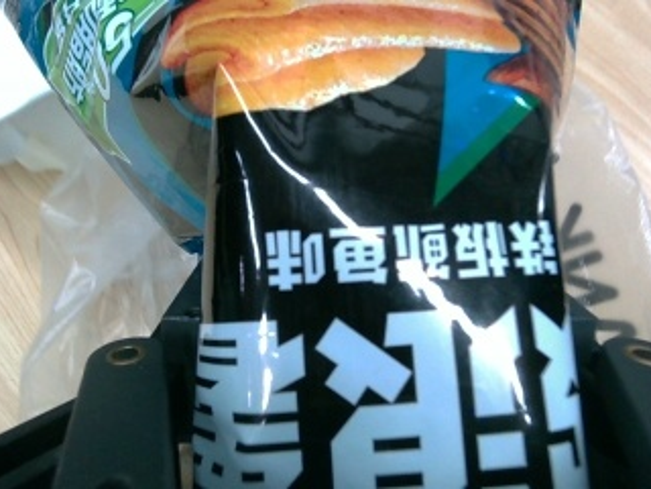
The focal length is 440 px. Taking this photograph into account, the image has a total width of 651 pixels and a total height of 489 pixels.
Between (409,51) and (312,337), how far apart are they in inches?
1.75

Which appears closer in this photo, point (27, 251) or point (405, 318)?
point (405, 318)

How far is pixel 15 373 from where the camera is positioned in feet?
0.65

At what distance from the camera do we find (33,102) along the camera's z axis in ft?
0.52

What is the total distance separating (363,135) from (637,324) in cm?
18.9

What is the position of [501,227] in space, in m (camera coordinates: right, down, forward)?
(0.026, -0.003, 0.064)

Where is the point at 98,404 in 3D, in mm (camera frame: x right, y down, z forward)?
(-32, 22, 61)

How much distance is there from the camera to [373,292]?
62 mm

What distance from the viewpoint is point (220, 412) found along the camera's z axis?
2.49 inches

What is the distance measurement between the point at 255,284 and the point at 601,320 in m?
0.20

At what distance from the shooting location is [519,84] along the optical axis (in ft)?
0.22

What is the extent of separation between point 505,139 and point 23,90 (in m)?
0.17

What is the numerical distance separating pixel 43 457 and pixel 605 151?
234mm

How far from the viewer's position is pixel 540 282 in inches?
2.53

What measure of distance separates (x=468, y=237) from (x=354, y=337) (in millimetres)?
22

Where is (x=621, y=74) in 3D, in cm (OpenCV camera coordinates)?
(21.9, -12.6, 32.6)

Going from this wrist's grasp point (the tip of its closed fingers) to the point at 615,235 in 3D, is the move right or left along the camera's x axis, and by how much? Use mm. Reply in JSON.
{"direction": "right", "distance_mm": 124}

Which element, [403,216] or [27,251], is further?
[27,251]

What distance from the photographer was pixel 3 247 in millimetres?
213

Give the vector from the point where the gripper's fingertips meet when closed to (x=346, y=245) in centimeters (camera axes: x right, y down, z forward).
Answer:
(-0.5, -0.6, -5.0)

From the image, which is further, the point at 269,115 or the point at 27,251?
the point at 27,251

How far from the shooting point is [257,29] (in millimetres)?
66

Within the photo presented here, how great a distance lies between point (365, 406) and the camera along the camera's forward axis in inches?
2.39

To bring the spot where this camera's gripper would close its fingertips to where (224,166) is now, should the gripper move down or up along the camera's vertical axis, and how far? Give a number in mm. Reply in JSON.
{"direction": "up", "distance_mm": 18}

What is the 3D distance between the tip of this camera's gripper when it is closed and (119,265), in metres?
0.15
